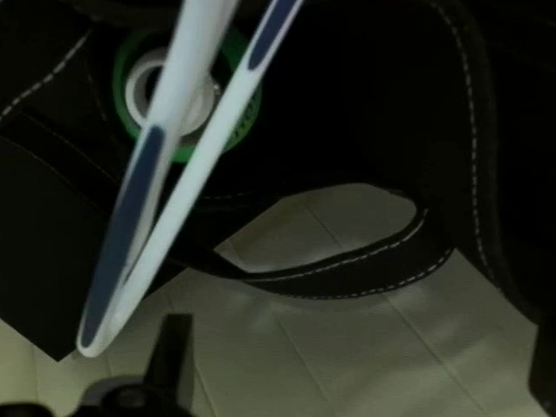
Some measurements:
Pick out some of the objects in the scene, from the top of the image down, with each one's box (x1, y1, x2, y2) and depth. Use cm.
green tape roll: [112, 29, 262, 163]; 25.0 cm
white panel: [222, 192, 339, 271]; 60.6 cm

